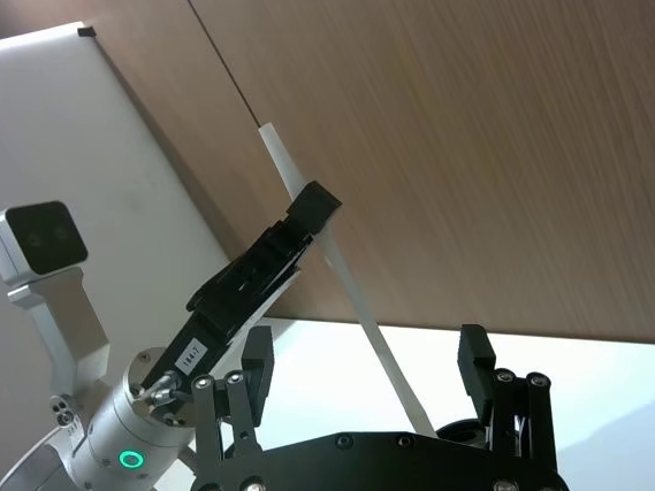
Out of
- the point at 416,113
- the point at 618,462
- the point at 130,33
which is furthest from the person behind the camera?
the point at 130,33

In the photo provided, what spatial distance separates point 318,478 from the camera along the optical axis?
113 mm

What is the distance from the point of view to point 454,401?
1.573ft

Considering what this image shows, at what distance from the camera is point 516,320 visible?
0.504 metres

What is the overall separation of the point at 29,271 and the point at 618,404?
43.6 cm

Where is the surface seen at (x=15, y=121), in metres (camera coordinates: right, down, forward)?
(-0.518, -0.207, 0.751)

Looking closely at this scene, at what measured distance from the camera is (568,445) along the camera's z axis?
0.357 metres

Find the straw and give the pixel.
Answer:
[347,284]

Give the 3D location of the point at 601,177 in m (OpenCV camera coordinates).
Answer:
(0.220, -0.055, 0.356)

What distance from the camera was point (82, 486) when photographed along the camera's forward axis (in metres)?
0.264

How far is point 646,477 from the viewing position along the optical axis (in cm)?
30.5

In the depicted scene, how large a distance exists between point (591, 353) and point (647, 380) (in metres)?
0.060

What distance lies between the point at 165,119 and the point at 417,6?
1.879 feet

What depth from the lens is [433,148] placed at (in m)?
0.454

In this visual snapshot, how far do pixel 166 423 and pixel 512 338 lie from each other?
39.8cm

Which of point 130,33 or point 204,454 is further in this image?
point 130,33

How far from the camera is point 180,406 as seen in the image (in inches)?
9.77

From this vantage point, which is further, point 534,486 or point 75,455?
point 75,455
